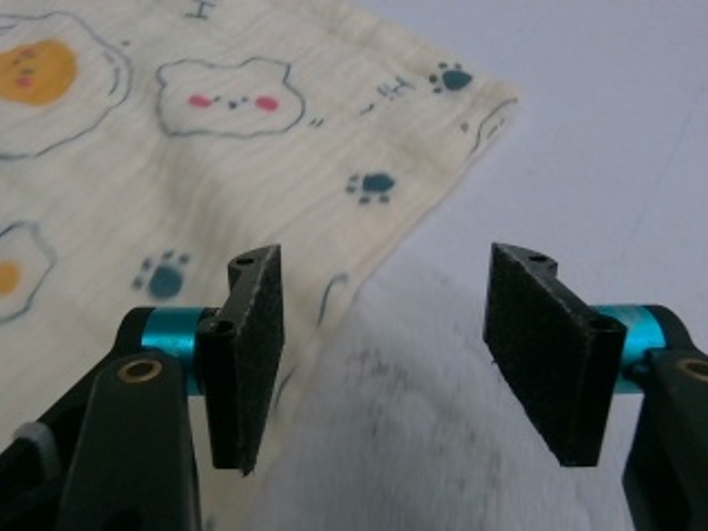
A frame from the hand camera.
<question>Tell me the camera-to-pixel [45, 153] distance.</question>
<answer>6.0 inches</answer>
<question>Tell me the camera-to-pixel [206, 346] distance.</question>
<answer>2.7 inches</answer>
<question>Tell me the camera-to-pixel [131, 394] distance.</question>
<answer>2.4 inches</answer>
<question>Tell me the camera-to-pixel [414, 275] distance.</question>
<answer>5.6 inches</answer>
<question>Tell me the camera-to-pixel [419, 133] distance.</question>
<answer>6.8 inches</answer>
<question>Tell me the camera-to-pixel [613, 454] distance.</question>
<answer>4.7 inches</answer>
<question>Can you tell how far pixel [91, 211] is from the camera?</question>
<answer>5.6 inches</answer>
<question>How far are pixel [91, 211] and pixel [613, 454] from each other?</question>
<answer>6.2 inches</answer>
